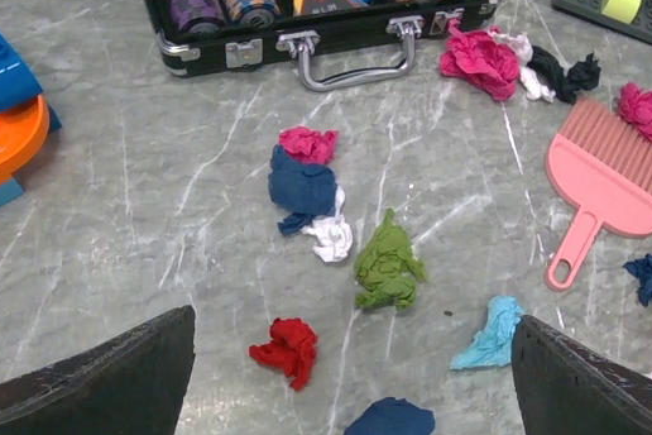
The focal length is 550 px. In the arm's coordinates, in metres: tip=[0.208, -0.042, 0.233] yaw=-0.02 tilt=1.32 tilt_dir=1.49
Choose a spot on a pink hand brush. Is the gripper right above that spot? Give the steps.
Pink hand brush: pixel (610, 172)
Where the gripper would land: (289, 427)
Offset right in the image ≈ 0.261 m
Offset up in the image ≈ 0.220 m
Image right, in the arm's axes = (cos(yaw), sin(yaw)) = (cos(-0.02), sin(-0.02)) = (1.000, -0.020)
Image up, in the arm's axes = (-sin(yaw), cos(yaw)) = (0.020, 1.000)
Move = offset right × image right + offset up × image up = 0.261 × (1.000, -0.020) + 0.220 × (0.020, 1.000) = (0.265, 0.215) m
New position = tip + move = (0.208, -0.042) + (0.265, 0.215) = (0.473, 0.173) m
Length of the move = √(0.265² + 0.215²) = 0.341 m
Lined up (within 0.02 m)? 0.341 ≥ 0.02, so no
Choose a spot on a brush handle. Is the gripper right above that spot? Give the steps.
Brush handle: pixel (585, 224)
Where the gripper would land: (289, 427)
Offset right in the image ≈ 0.233 m
Offset up in the image ≈ 0.170 m
Image right, in the arm's axes = (cos(yaw), sin(yaw)) = (cos(-0.02), sin(-0.02)) = (1.000, -0.020)
Image up, in the arm's axes = (-sin(yaw), cos(yaw)) = (0.020, 1.000)
Move = offset right × image right + offset up × image up = 0.233 × (1.000, -0.020) + 0.170 × (0.020, 1.000) = (0.236, 0.165) m
New position = tip + move = (0.208, -0.042) + (0.236, 0.165) = (0.444, 0.123) m
Length of the move = √(0.236² + 0.165²) = 0.288 m
Lined up (within 0.02 m)? 0.288 ≥ 0.02, so no
